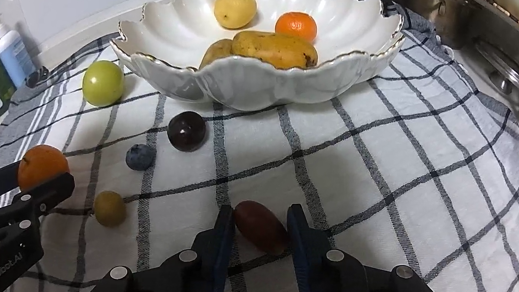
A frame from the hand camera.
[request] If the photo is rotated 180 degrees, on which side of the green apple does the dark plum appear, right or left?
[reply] left
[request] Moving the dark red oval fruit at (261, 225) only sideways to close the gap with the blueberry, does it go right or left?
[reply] left
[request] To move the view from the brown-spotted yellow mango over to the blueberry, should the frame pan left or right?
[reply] left
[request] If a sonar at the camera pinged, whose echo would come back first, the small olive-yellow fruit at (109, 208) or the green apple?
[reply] the small olive-yellow fruit
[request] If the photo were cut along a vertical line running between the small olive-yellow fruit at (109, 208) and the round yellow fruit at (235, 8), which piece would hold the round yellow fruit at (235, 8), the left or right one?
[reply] right
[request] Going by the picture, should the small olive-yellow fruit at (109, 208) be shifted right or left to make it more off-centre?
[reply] left
